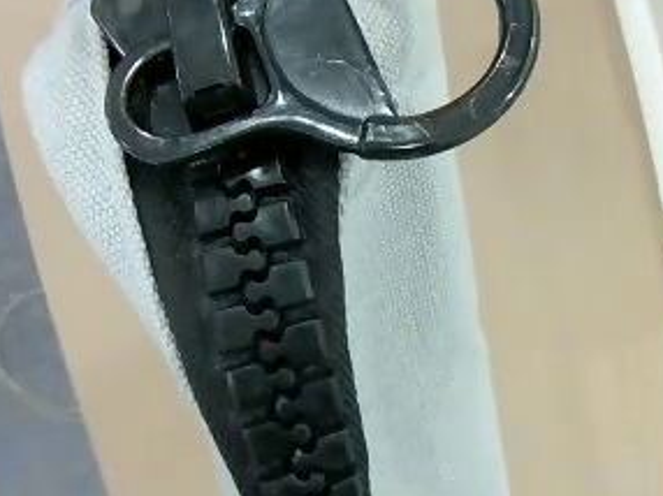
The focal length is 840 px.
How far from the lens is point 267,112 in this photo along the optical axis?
10.4 cm

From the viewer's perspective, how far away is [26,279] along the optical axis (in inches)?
57.21

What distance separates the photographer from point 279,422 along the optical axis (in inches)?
4.25

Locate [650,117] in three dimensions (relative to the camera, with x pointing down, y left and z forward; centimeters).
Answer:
(-9.0, -21.1, 53.0)

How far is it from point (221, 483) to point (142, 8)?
516 mm

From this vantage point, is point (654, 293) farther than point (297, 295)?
Yes

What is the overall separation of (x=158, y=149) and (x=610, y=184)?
50.0 centimetres

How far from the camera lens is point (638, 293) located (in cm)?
56.6

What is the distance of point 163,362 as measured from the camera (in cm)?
57.4

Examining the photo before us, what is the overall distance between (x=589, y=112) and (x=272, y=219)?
490 millimetres

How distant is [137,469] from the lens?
0.587 meters

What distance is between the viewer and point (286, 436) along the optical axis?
10.8 centimetres

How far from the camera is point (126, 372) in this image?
1.897 feet

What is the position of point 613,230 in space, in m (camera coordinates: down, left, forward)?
(-0.014, -0.194, 0.562)

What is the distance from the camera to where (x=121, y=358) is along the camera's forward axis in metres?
0.577

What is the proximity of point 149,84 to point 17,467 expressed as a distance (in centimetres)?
156.8

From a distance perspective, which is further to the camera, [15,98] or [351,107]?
[15,98]

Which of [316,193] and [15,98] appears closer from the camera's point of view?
[316,193]

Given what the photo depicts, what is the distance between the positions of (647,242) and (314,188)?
0.504 m

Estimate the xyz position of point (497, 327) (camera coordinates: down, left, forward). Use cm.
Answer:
(5.4, -11.4, 57.1)
